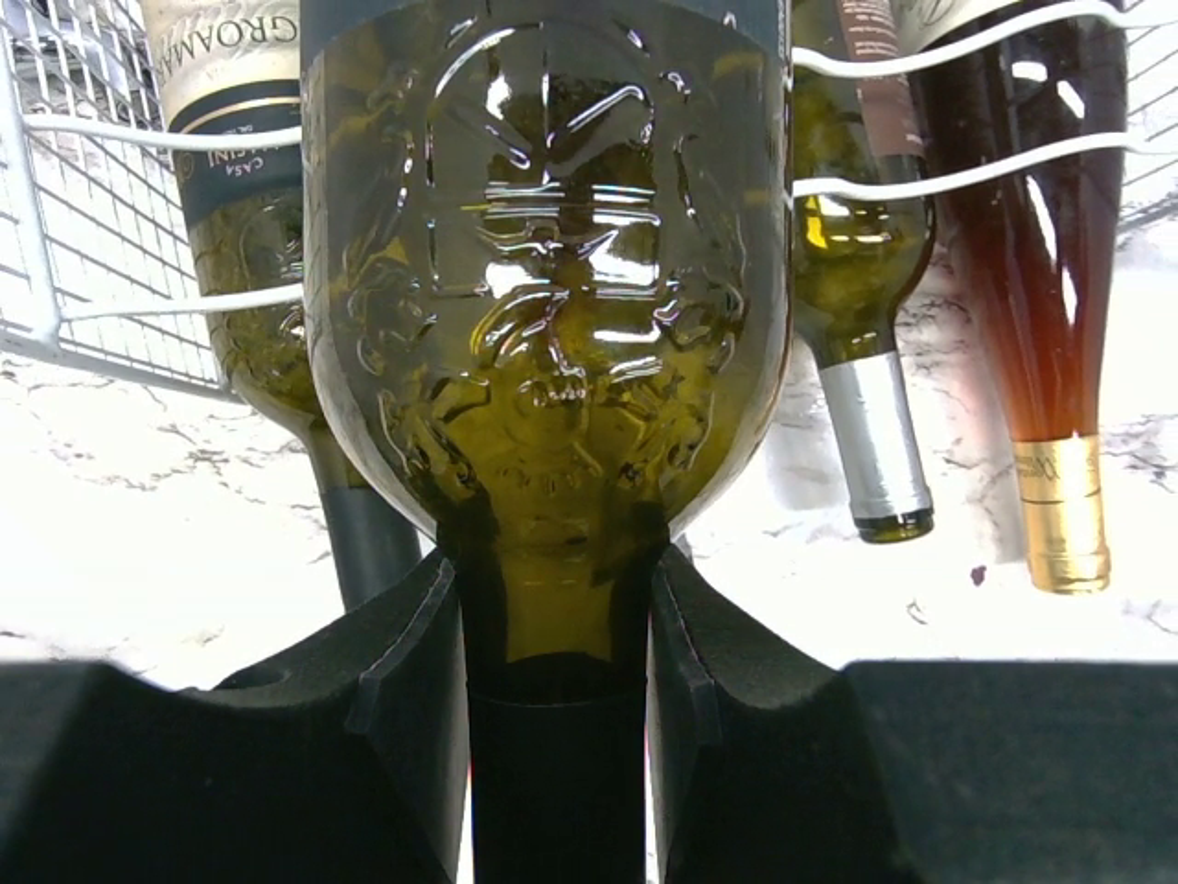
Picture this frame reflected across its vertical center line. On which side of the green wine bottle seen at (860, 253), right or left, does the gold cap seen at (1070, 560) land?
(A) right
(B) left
B
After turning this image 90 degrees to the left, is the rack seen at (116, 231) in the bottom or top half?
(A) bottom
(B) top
A
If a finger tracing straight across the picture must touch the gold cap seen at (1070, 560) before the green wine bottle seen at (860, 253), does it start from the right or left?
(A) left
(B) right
B
